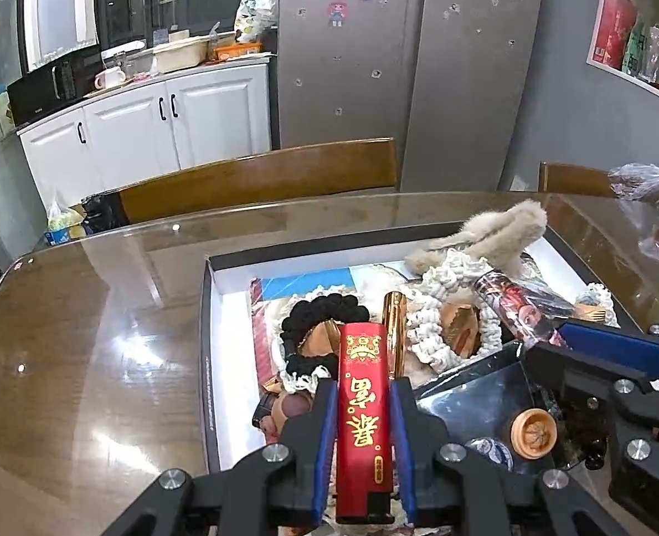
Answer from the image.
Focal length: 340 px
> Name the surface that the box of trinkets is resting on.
The box is resting on a shiny brown table.
> Estimate depth: the spot at pixel (459, 255).
Around 17.5 centimetres.
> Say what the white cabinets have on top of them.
A countertop holding a black microwave, a mug, a pale basin and other kitchen items is on top of the white cabinets.
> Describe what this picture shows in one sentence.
Black and blue gripper jaws are around a red object with gold Chinese characters, above a box of assorted trinkets on a glossy brown table in a kitchen.
